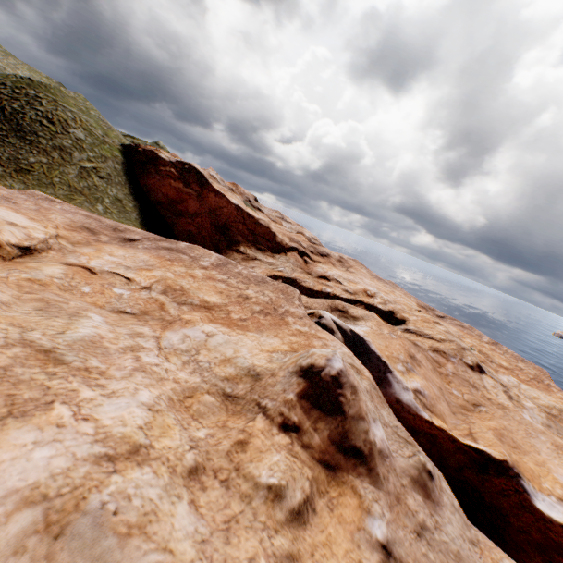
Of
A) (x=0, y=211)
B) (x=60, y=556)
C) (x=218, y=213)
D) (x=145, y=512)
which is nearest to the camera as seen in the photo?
(x=60, y=556)

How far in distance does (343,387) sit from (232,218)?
98.9ft

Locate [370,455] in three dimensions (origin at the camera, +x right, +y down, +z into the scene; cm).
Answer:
(355, 694, 1170)

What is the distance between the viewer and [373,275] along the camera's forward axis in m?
52.4

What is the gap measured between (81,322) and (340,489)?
41.1 feet

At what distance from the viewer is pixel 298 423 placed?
466 inches

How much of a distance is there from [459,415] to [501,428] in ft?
12.2

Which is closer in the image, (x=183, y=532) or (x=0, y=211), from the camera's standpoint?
(x=183, y=532)

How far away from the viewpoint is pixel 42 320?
39.7ft

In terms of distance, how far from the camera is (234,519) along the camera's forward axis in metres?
8.19

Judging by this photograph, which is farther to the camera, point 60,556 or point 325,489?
point 325,489

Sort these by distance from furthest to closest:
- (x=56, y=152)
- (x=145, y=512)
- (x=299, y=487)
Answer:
(x=56, y=152) > (x=299, y=487) > (x=145, y=512)

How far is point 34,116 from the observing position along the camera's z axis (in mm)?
30875

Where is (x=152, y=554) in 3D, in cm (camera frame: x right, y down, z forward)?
(-277, 590, 636)

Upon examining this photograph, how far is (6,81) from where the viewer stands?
3267 cm

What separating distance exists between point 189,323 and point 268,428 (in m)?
7.69

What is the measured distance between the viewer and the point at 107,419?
29.6 ft

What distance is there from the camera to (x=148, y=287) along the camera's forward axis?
18.9 m

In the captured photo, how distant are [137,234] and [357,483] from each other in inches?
922

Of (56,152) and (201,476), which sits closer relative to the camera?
(201,476)

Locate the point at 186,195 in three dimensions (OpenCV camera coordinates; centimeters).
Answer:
(-1202, -1087, 3770)

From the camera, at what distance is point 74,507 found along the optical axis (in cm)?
638

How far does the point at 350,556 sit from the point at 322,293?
87.3ft
